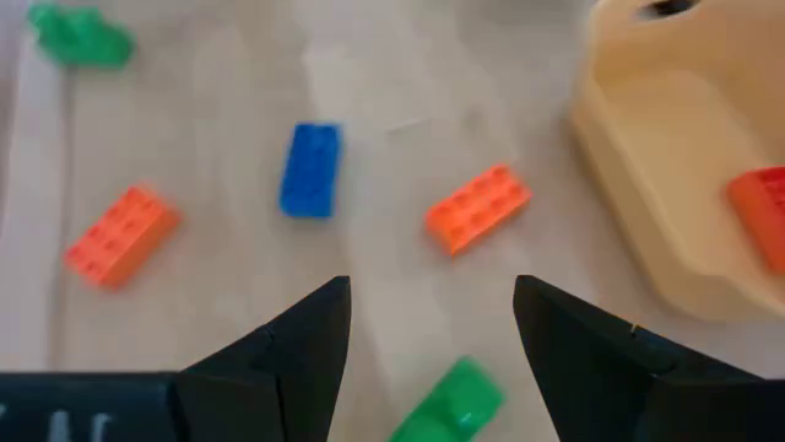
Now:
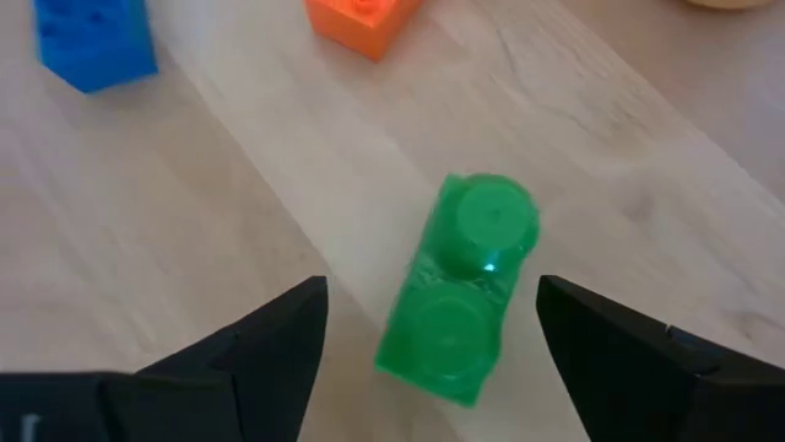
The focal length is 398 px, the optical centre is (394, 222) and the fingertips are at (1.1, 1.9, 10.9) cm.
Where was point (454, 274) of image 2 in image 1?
[440, 419]
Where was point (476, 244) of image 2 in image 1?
[459, 406]
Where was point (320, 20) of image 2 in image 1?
[428, 231]
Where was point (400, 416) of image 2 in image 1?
out of view
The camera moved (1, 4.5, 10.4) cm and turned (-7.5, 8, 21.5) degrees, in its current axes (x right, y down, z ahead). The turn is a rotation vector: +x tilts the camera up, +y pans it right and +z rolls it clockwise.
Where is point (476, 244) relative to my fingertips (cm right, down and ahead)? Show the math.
Match in image 1: (459, 406)
Lens distortion: small
With the camera's turn undone = (459, 406) rotated by (7.5, -8, -21.5) degrees = (452, 320)
Shift in y = 320 - 244 = 76 px
Pixels from centre = 320 - 222 = 98 px
Depth = (focal length * move down - pixels from centre * move ahead) / shift = (398 * 4.5 - 98 * 10.4) / 76 = (1791 - 1019.2) / 76 = 771.8 / 76 = 10.2 cm
Right of the camera = (x - centre x) * depth / focal length = (476 - 394) * 10.2 / 398 = 2.1 cm
Down from the camera = (y - centre y) * depth / focal length = (244 - 222) * 10.2 / 398 = 0.6 cm
From the fingertips = (right, down, depth) - fingertips = (2.1, 0.6, 10.2) - (1.1, 1.9, 10.9) = (1.0, -1.3, -0.7) cm
Would closing now pinch that exact spot? maybe
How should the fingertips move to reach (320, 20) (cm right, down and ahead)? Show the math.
Match in image 1: (428, 231)
Lens distortion: small
With the camera's turn undone = (428, 231) rotated by (7.5, -8, -21.5) degrees = (365, 177)
Shift in y = 177 - 20 = 157 px
Pixels from centre = 177 - 222 = -45 px
Depth = (focal length * move down - pixels from centre * move ahead) / shift = (398 * 4.5 - (-45) * 10.4) / 157 = (1791 - (-468)) / 157 = 2259 / 157 = 14.4 cm
Right of the camera = (x - centre x) * depth / focal length = (320 - 394) * 14.4 / 398 = -2.7 cm
Down from the camera = (y - centre y) * depth / focal length = (20 - 222) * 14.4 / 398 = -7.3 cm
From the fingertips = (right, down, depth) - fingertips = (-2.7, -7.3, 14.4) - (1.1, 1.9, 10.9) = (-3.8, -9.2, 3.5) cm
Would closing now pinch that exact spot? no
